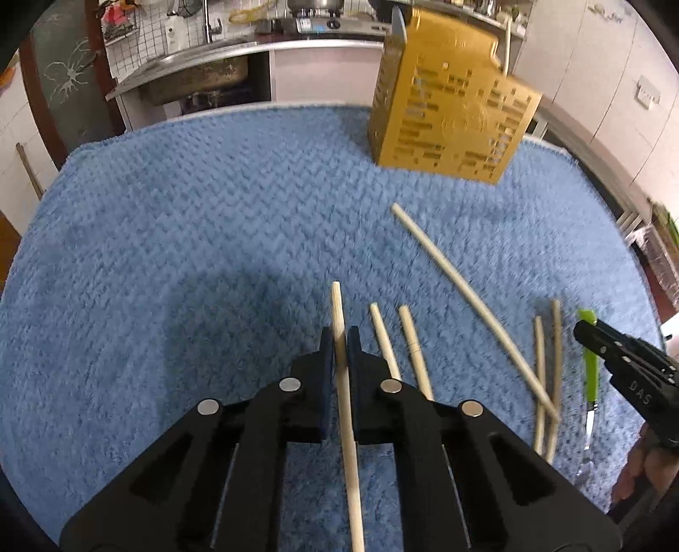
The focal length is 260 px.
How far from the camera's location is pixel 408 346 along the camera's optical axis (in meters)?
0.15

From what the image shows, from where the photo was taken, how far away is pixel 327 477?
0.11 meters

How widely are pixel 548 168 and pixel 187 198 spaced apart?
537mm

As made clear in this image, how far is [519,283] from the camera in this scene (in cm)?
18.7

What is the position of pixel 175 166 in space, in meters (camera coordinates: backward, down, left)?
(-0.226, -0.112, 0.175)

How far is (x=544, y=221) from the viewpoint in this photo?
9.46 inches

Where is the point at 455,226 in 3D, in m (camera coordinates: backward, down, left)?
(-0.212, -0.039, -0.102)

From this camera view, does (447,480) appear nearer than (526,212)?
Yes

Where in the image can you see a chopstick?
(346, 407)

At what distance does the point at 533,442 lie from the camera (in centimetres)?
11.7

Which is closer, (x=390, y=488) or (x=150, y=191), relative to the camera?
(x=390, y=488)

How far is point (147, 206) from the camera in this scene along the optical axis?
19.5 cm

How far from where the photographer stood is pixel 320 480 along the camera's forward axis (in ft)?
0.35

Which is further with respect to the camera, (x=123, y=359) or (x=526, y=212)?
(x=526, y=212)

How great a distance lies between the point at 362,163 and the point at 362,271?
127 millimetres

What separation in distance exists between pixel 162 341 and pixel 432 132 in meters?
0.28

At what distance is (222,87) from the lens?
766 millimetres

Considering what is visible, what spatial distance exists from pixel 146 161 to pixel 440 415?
354 mm
